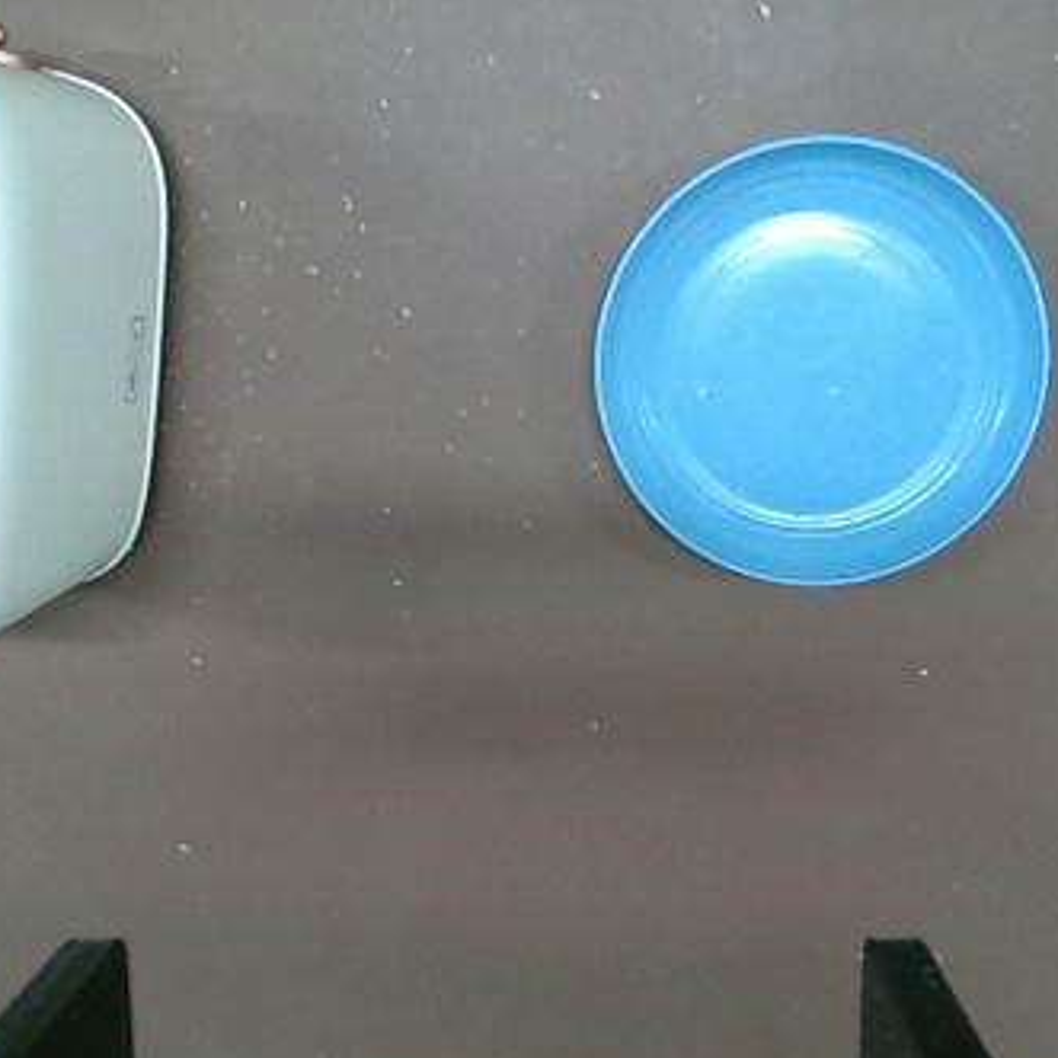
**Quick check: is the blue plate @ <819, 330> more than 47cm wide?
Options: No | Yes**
No

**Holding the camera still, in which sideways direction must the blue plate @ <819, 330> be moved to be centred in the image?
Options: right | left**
left

